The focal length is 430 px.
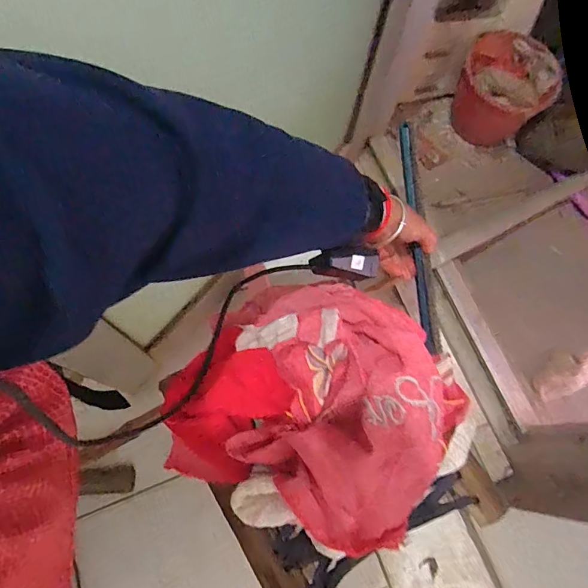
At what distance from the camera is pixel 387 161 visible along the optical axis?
850mm

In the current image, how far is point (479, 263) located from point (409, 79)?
389mm

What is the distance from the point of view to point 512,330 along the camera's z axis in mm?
838

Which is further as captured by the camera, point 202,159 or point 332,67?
point 332,67

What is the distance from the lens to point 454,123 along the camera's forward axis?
0.97 meters

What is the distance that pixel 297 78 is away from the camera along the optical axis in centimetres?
59.1

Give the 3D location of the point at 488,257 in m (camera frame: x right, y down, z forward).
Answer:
(0.412, -0.078, 0.904)

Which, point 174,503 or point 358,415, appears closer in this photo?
point 358,415

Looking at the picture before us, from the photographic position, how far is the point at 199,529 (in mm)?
622

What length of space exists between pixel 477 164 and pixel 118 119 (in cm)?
96.7

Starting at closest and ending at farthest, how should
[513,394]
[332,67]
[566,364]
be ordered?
1. [332,67]
2. [513,394]
3. [566,364]

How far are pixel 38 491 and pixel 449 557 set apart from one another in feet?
1.82

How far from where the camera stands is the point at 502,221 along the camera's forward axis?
2.724ft

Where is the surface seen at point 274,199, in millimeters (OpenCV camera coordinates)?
(-14, -69, 311)

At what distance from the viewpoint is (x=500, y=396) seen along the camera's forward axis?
68.9cm

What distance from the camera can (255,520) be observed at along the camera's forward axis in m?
0.34

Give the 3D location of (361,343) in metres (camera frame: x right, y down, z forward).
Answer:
(0.062, 0.045, 0.388)

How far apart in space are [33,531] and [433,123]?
104.7 centimetres

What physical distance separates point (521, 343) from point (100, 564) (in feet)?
2.63

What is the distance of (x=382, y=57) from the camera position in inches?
25.49

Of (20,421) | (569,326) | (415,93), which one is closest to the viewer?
(20,421)

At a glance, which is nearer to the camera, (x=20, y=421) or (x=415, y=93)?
(x=20, y=421)

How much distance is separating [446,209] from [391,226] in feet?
1.79
